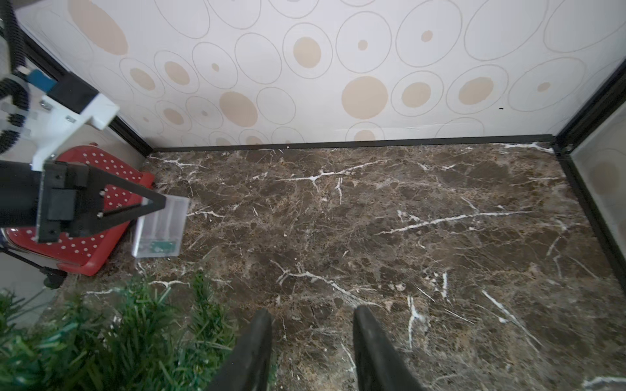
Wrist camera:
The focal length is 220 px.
**Point (281, 375) is how far from the red dotted toaster near (85, 243) in cm? Answer in a sentence.**
It comes to 52.5 centimetres.

**Taking depth into account, what's the distance between point (400, 342) and point (516, 306) in cm? Tell me briefly.**
18.2 centimetres

**Say the depth of point (366, 293). Use cm. Tell me briefly.**
Estimated at 38.6 centimetres.

**What distance separates point (516, 306) from the camera in cm? Answer in a sentence.**
The depth is 33.2 centimetres.

